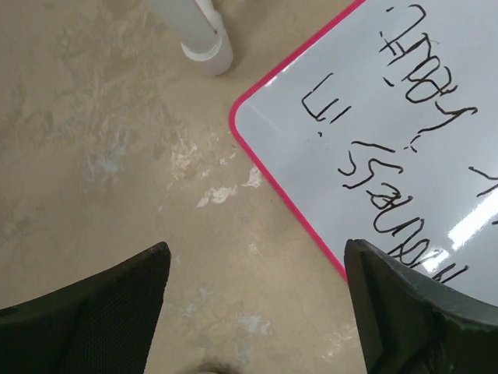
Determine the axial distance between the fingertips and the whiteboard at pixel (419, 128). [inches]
Looks like 5.7 in.

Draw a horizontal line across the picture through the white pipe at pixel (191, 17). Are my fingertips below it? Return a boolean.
True.

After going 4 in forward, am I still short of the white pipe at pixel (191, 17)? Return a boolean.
True

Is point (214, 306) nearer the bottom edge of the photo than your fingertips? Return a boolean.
True.

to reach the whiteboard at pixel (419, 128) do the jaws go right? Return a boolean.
True

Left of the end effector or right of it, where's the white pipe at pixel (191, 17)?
It's left for the white pipe at pixel (191, 17).

